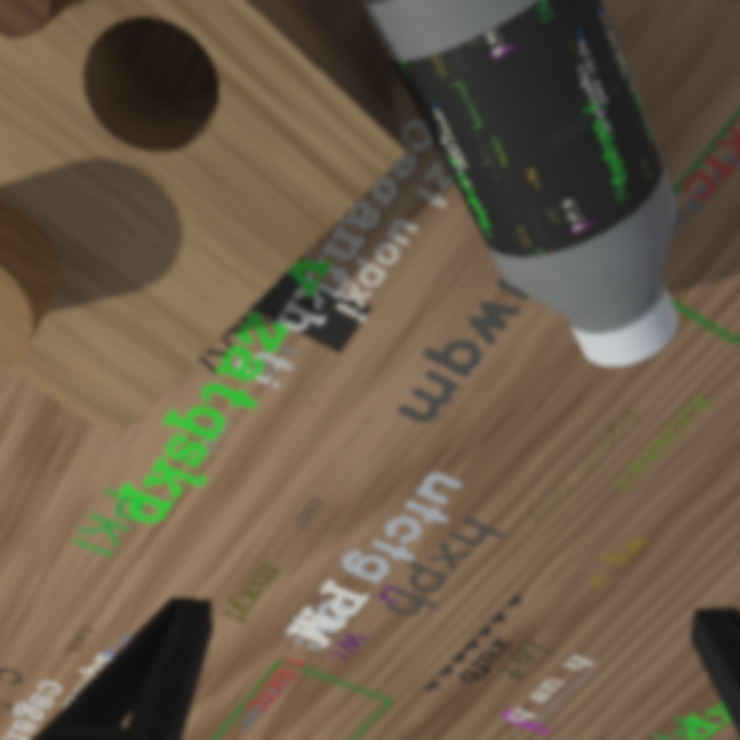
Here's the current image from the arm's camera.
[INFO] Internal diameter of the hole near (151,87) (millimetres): 31
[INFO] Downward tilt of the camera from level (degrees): 57
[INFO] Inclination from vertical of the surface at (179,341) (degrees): 90
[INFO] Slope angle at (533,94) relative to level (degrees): 1
